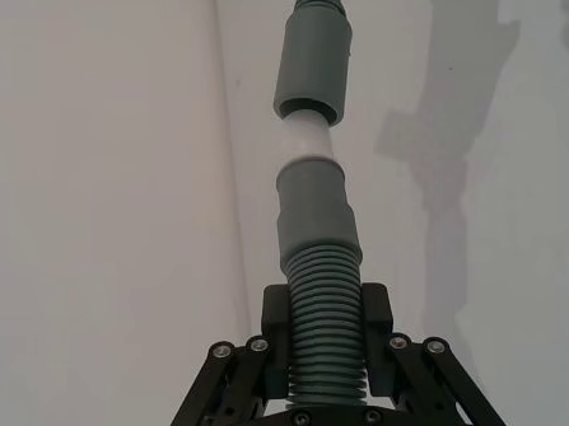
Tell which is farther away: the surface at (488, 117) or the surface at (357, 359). The surface at (488, 117) is further away.
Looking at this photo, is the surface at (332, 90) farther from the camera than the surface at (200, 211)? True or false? false
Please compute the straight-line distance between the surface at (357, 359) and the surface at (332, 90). Around 93 mm.
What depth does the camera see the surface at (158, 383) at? Looks like 463 mm.
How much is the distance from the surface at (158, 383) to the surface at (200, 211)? They're about 199 mm apart.
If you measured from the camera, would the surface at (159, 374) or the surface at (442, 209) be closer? That's the surface at (442, 209).
